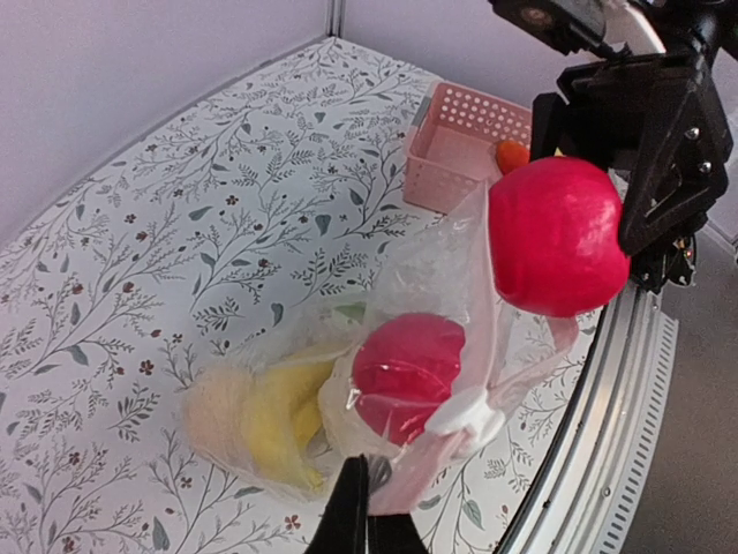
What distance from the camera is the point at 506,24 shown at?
60.7 cm

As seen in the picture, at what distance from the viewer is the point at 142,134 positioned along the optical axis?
0.55m

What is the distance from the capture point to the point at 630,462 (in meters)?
0.34

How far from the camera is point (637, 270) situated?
0.47 metres

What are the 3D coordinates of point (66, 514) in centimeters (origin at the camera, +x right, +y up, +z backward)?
(-29.2, -23.7, -25.5)

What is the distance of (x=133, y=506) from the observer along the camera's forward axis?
0.28m

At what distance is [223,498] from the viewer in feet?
0.97

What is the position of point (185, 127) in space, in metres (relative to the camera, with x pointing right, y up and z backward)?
(-0.291, 0.232, -0.561)

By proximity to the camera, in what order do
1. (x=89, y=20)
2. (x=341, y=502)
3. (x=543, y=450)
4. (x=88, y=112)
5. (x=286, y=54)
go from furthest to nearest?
(x=286, y=54)
(x=88, y=112)
(x=89, y=20)
(x=543, y=450)
(x=341, y=502)

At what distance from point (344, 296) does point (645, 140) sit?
1.093 ft

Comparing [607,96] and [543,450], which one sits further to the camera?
[543,450]

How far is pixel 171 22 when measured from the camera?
482 mm

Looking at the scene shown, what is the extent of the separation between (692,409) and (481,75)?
0.70 metres

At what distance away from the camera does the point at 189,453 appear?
0.32m

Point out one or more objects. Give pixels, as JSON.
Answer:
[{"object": "yellow banana", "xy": [283, 421]}, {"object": "red fruit", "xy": [406, 375]}]

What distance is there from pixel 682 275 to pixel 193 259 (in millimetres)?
717

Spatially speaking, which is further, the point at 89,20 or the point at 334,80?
the point at 334,80

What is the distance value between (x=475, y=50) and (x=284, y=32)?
393 millimetres
